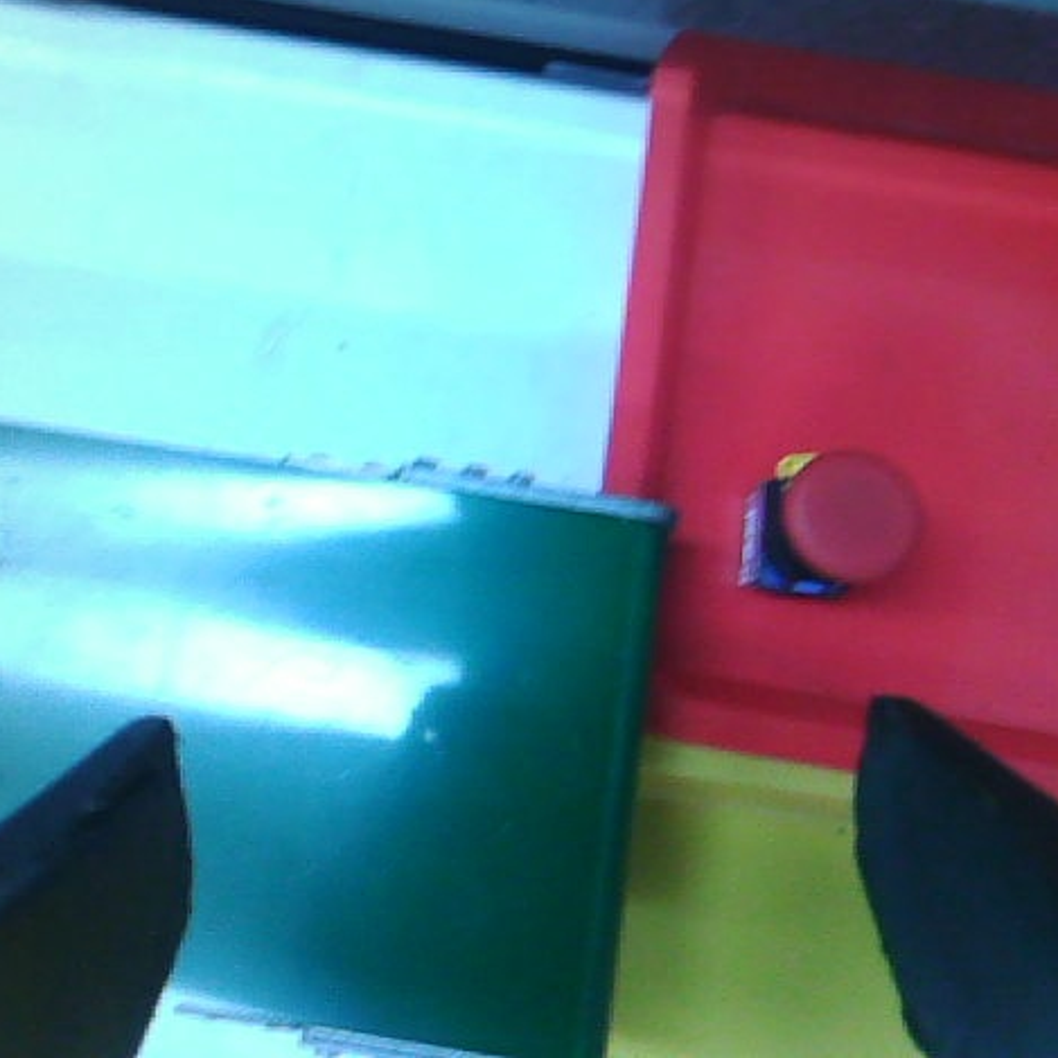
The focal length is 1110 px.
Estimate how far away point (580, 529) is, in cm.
31.2
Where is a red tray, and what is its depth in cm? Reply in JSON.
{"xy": [966, 280], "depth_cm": 40.3}
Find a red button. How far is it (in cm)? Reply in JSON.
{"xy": [851, 506], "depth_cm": 30.8}
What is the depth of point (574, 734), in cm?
30.2
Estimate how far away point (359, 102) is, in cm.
41.5
